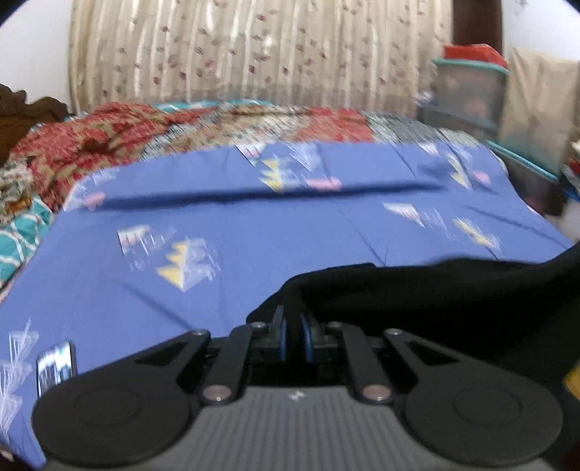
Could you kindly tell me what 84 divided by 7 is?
It is 12.
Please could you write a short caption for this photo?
A gripper faces dark clothing on a blue floral bedsheet.
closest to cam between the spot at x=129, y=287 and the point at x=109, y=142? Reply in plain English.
The spot at x=129, y=287, by the look of it.
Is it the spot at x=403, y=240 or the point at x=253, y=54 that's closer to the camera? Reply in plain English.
That's the spot at x=403, y=240.
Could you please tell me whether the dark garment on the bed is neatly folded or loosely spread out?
It is loosely spread out and bunched up rather than neatly folded.
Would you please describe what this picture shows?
A dark garment lies bunched up on a bed with a blue patterned sheet, with patterned fabric and a light curtain-like cloth behind it and black gripper parts in the foreground.
